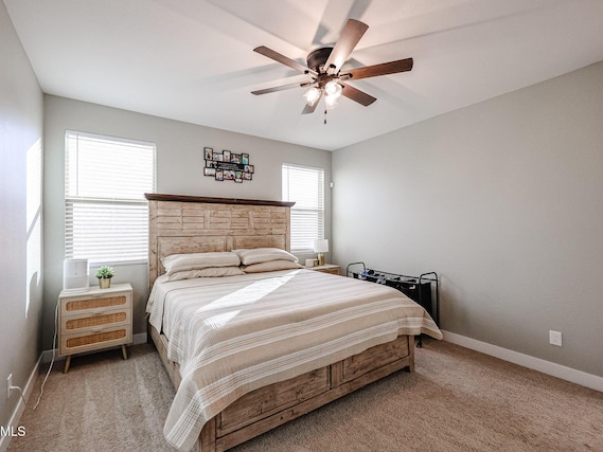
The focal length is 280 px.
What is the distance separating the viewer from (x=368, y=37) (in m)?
2.07

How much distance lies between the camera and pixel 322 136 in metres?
4.33

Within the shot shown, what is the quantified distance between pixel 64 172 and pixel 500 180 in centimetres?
474

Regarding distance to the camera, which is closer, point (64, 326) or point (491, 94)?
point (64, 326)

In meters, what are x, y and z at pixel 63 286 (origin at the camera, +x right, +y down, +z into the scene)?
(-2.58, 0.65, 2.84)

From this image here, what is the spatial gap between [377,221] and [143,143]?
345 cm

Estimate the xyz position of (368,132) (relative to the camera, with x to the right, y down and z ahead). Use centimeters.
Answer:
(99, -141, 423)

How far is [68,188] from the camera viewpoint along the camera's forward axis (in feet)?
9.54

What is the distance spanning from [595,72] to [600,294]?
1.92 m

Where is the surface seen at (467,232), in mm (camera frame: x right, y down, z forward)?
(1942, 75, 3347)

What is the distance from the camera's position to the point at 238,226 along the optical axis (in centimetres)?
397

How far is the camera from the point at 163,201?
3.38m

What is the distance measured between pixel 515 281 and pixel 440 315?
3.16 feet

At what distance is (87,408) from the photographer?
2.01 meters

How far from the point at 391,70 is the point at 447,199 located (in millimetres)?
2095

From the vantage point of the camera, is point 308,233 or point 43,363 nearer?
point 43,363

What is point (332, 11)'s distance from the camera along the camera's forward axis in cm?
180

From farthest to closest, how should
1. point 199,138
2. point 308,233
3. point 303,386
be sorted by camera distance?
point 308,233, point 199,138, point 303,386

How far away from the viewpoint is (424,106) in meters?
3.32

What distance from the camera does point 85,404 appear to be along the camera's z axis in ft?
6.72

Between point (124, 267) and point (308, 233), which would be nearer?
point (124, 267)

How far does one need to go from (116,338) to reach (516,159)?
14.8 feet

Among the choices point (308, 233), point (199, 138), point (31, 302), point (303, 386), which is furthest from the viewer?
point (308, 233)
